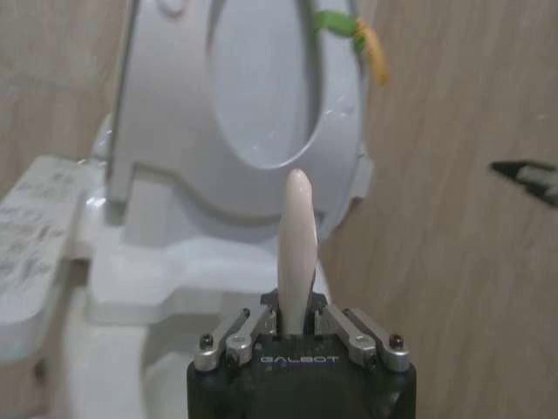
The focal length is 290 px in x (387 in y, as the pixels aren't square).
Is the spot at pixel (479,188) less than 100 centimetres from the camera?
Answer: yes
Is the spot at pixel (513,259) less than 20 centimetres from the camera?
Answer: no
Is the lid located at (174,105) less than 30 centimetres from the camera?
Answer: no
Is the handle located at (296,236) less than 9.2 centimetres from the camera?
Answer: no
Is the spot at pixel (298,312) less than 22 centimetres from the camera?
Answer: yes
